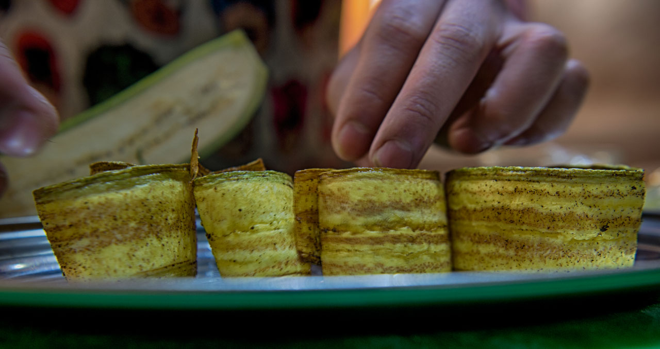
A ruler laid along the plantain slice with dark speckles @ (544, 216) would read about 70 mm.
The range from the camera to the plantain slice with dark speckles @ (544, 216) is 190 mm.
